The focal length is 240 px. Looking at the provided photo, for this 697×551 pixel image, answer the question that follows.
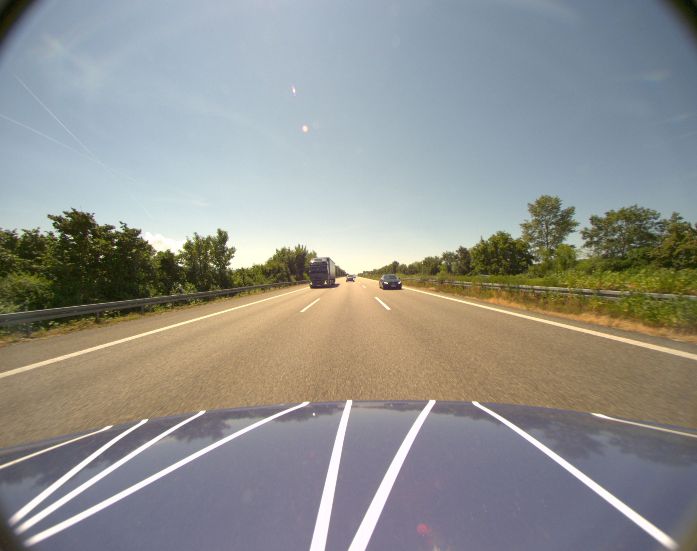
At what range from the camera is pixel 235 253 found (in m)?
25.9

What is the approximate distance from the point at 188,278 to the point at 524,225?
179ft

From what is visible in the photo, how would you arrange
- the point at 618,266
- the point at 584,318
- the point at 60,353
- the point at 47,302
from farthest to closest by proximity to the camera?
the point at 618,266, the point at 47,302, the point at 584,318, the point at 60,353

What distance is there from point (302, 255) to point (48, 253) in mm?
48436

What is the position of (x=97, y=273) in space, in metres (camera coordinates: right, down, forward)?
(-14.18, -0.28, 13.77)

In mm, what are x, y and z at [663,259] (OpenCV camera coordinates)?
(30659, -1849, 23915)

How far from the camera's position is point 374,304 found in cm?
1333

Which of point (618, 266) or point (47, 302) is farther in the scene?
point (618, 266)

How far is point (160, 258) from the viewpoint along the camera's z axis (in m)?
16.9

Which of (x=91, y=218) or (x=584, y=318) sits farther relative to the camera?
(x=91, y=218)

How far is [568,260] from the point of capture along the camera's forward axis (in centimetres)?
3467

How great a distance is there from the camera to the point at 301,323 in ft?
28.2

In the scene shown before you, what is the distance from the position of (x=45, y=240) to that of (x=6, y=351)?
8768mm

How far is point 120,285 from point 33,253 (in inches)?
131

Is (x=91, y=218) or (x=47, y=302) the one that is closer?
(x=47, y=302)

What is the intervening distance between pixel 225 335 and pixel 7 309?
29.2 feet

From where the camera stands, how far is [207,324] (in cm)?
908

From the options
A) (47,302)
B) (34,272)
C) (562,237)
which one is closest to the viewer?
(47,302)

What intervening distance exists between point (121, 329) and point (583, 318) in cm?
1565

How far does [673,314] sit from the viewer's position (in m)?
5.39

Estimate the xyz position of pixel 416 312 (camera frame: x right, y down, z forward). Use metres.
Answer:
(2.78, 1.43, 10.16)

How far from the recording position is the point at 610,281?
7.88 m

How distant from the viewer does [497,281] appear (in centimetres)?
1373
